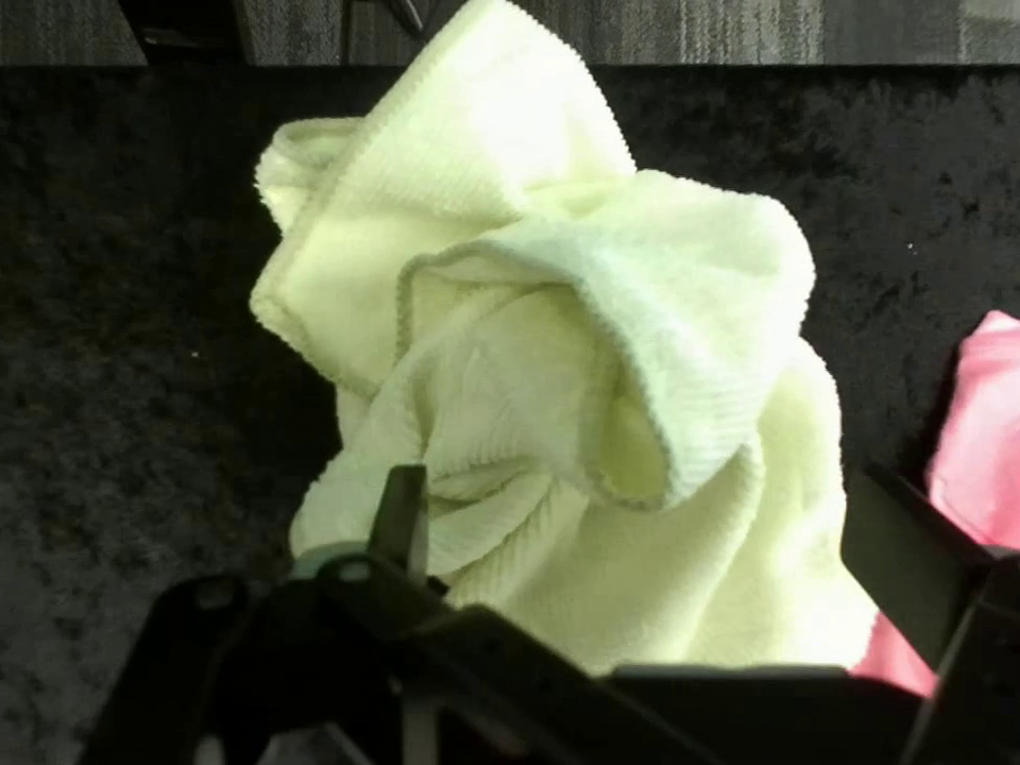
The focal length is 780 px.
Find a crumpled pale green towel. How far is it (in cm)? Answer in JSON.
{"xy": [553, 320], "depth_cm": 17.3}
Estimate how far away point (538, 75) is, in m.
0.213
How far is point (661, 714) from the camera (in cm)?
8.6
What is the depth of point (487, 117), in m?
0.204
